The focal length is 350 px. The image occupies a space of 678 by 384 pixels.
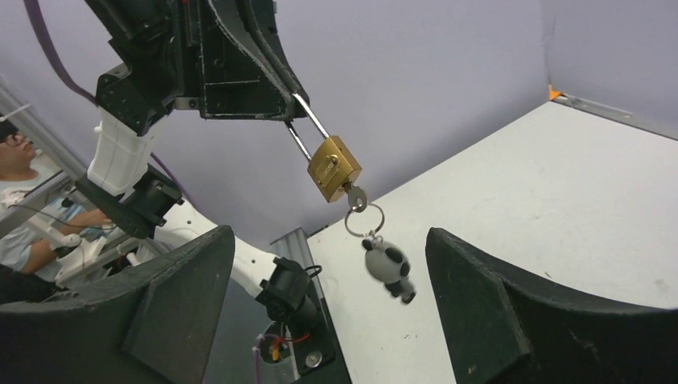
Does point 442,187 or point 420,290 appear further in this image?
point 442,187

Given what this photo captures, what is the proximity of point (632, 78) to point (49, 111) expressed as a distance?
1.106 metres

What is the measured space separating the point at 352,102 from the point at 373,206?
0.826ft

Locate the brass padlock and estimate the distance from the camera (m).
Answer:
[334,169], 0.188 m

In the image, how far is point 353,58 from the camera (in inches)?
28.75

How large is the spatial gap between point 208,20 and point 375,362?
1.697ft

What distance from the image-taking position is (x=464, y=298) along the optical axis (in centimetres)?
10.6

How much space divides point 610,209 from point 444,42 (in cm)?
46.3

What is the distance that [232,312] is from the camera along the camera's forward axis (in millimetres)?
776

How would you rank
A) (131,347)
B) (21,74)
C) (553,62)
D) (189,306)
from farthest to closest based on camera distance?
(553,62) → (21,74) → (189,306) → (131,347)

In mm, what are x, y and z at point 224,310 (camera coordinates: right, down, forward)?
(-258, 274, 795)

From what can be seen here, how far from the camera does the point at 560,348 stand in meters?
0.062

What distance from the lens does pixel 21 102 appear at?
598 millimetres

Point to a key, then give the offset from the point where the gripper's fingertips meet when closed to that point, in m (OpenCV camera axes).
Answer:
(356, 197), offset (0.014, -0.015, 0.040)

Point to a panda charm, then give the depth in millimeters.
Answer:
(388, 270), 207 millimeters

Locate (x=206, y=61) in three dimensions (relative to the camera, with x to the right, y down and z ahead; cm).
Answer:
(-8.9, -9.0, 23.8)

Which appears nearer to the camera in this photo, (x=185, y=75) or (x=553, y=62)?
(x=185, y=75)

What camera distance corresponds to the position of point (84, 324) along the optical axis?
0.197 feet

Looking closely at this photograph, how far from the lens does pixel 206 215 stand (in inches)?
32.08

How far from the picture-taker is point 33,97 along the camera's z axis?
60.6cm
